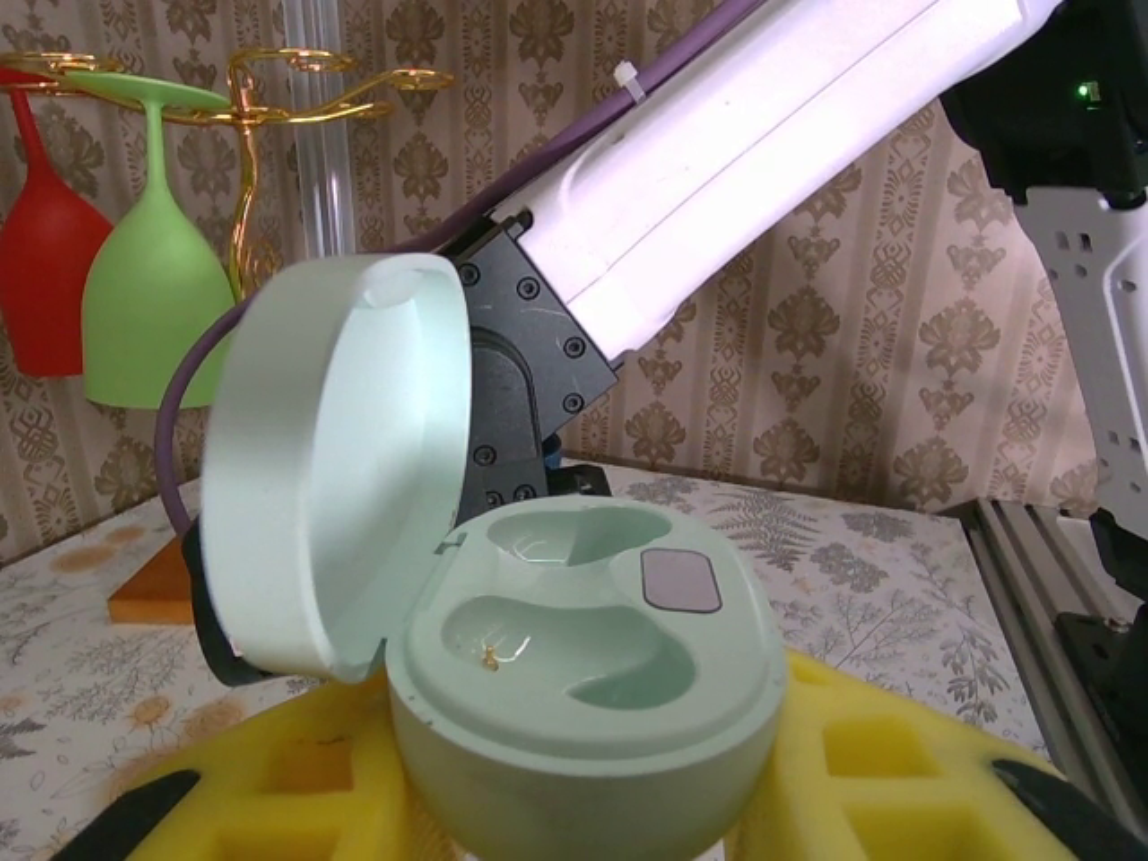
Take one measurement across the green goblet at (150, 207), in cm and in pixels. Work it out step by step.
Real size ≈ 16.7 cm
Opposite edges: (148, 80), (154, 408)
Size in pixels = √((154 − 148)² + (408 − 80)²) = 328 px
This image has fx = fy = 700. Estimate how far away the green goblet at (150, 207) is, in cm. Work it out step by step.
Distance from the camera = focal length × real size ÷ size in pixels = 700 × 16.7 ÷ 328 = 35.6 cm
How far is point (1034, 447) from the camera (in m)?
0.658
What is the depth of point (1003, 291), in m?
0.625
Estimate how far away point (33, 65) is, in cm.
32.4
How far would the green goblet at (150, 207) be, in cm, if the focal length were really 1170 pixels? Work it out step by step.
Distance from the camera = focal length × real size ÷ size in pixels = 1170 × 16.7 ÷ 328 = 59.6 cm
